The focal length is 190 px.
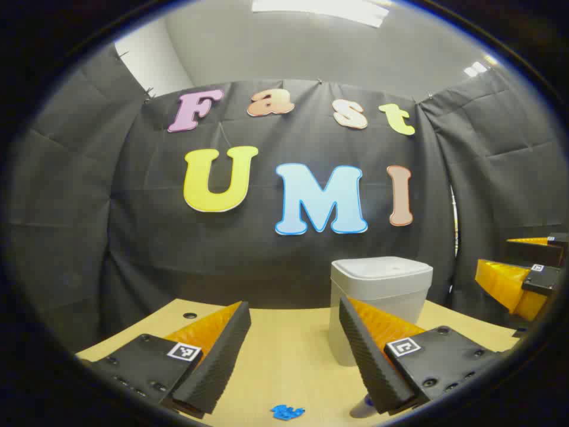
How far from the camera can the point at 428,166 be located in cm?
84.8

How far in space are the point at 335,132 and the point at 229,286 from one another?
3.184 ft

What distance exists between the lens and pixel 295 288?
772 mm

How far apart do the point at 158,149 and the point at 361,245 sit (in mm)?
1180

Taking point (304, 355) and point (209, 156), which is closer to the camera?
point (304, 355)

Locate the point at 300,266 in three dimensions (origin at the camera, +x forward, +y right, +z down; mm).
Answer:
(780, 67, 258)

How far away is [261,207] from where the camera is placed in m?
0.800

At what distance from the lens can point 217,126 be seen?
2.743ft

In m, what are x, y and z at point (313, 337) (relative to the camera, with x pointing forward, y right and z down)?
(0.497, 0.094, 0.462)

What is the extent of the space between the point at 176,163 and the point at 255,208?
0.489 m

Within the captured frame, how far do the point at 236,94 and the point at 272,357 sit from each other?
134.1 cm

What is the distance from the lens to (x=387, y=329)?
0.084m

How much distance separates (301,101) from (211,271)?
106.8cm

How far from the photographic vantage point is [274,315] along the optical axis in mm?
668

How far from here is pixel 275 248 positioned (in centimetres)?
78.4

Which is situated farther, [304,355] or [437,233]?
[437,233]

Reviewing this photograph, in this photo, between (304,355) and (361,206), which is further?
(361,206)

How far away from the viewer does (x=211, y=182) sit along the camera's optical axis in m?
0.807

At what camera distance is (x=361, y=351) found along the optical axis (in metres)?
0.074

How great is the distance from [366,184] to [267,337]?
834 mm

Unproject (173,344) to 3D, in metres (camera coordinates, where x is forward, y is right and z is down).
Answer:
(0.064, -0.060, 0.078)
